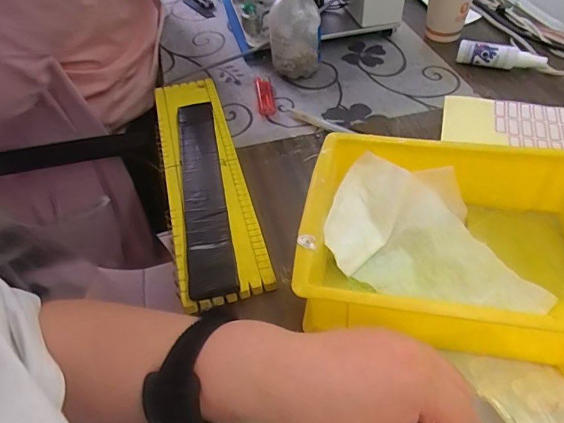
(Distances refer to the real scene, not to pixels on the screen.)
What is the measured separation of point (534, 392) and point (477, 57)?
450mm

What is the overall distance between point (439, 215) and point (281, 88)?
0.308m

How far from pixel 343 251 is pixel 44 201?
1.680 ft

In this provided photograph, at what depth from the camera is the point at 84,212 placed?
687mm

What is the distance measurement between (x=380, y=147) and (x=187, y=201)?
19.3cm

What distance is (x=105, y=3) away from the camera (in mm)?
575

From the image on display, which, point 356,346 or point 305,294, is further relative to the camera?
point 305,294

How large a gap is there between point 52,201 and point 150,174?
0.494 ft

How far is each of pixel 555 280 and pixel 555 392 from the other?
9.4 cm

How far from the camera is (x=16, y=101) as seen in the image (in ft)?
1.520

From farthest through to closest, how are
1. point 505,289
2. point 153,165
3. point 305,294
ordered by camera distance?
point 153,165, point 505,289, point 305,294

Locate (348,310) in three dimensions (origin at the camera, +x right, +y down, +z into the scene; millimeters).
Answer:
(45, 66, 280)

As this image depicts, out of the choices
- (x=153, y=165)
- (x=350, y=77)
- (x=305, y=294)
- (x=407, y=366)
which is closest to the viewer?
(x=407, y=366)

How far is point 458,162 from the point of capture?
0.371 m

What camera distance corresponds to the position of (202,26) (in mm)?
739

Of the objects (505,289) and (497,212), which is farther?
(497,212)

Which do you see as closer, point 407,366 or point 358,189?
point 407,366

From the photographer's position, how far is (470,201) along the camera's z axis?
39.7 cm

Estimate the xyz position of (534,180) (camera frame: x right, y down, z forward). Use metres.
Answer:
(0.230, -0.029, 0.372)

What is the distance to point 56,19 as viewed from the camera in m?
0.421

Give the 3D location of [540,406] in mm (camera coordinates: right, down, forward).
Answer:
(181, 137, 286)

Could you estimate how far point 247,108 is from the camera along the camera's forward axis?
0.557 m

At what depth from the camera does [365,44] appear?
642 millimetres
